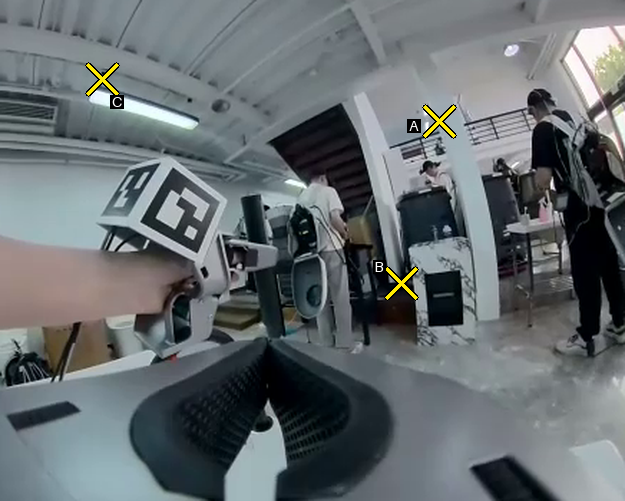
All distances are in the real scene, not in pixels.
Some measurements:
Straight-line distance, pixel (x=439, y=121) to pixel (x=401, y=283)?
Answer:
8.3 feet
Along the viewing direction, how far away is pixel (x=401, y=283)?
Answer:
11.8 feet
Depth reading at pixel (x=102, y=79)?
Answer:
5.1 feet
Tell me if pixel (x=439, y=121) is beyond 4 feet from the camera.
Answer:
yes
